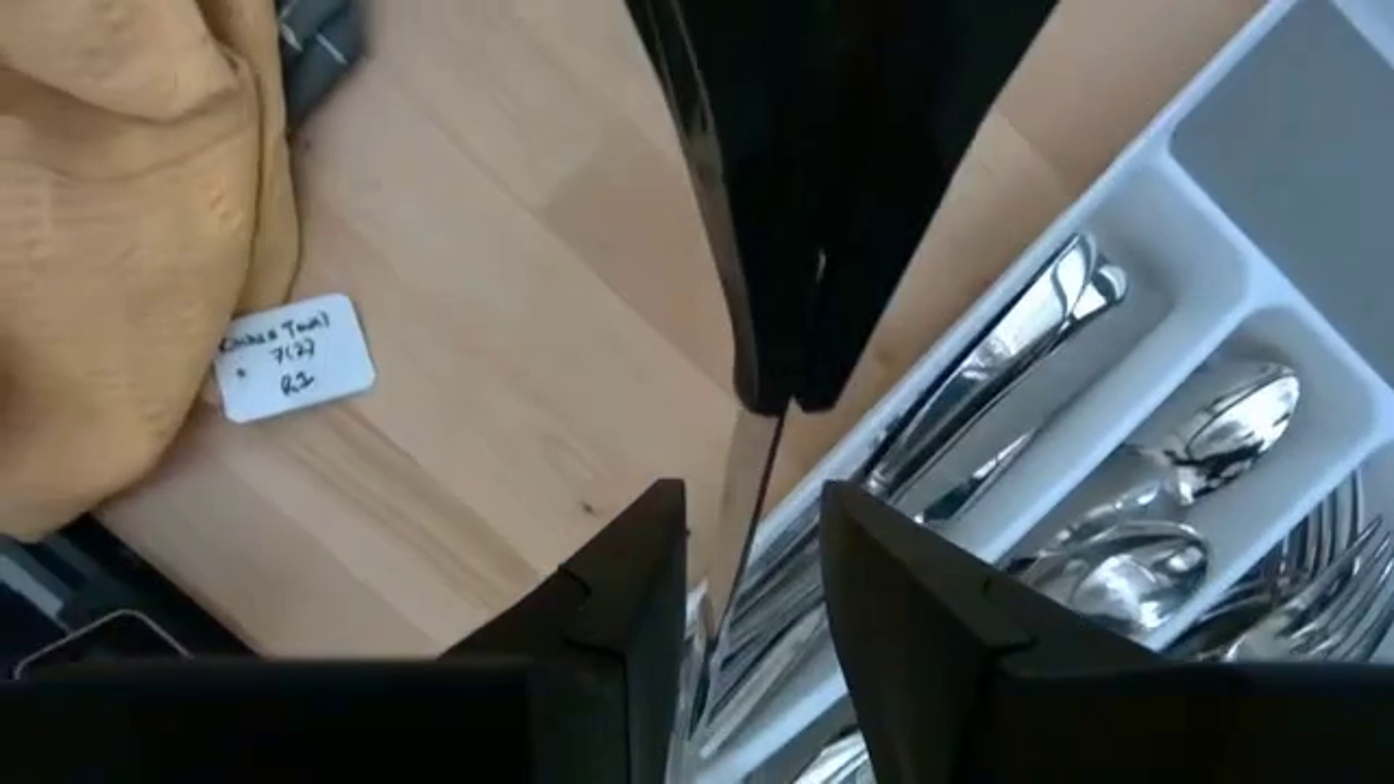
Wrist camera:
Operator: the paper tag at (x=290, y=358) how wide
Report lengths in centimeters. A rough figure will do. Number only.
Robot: 4
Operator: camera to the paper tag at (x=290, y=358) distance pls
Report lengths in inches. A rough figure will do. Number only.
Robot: 10
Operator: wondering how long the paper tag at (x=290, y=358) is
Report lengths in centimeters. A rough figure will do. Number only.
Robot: 5
